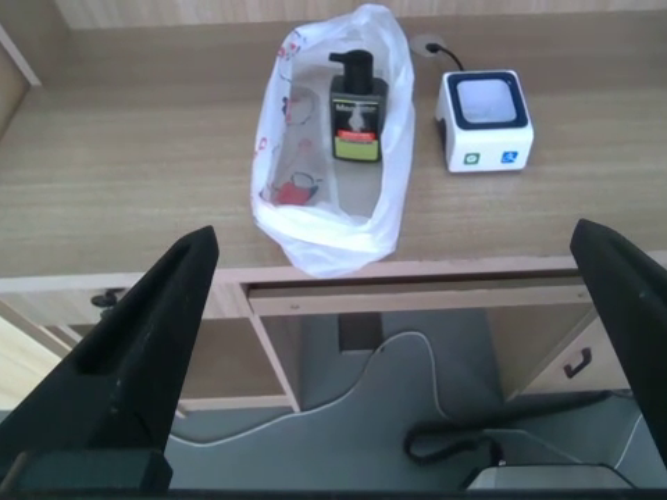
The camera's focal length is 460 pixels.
Judging by the image, how wide do you think the bottle is?
A. 61 mm B. 112 mm
Answer: A. 61 mm
Give me the depth of the bag.
A. 420 mm B. 193 mm
Answer: A. 420 mm
How far back from the lens is the black cap?
A. 228 mm B. 467 mm
Answer: B. 467 mm
